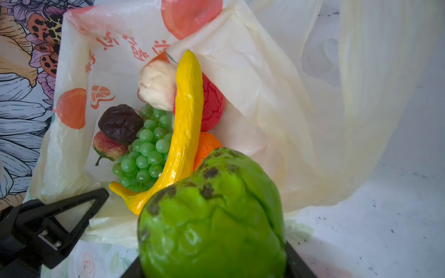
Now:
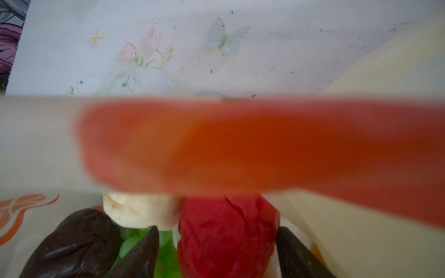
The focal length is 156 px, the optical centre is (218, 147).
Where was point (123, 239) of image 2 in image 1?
[145, 120]
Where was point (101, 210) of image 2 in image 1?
[135, 105]
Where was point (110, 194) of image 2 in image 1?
[144, 81]
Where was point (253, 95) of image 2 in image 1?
hidden
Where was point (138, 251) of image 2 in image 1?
on the gripper
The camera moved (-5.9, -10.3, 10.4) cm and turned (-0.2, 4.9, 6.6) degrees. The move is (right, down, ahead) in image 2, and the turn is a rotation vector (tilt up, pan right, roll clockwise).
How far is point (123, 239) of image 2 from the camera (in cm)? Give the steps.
In image 1: (145, 120)
Lens distortion: small, but non-square pixels can throw off triangulation
Depth ~ 13.7 cm
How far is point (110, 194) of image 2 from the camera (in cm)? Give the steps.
In image 1: (144, 81)
Lens distortion: small, but non-square pixels can throw off triangulation
Depth ~ 10.4 cm
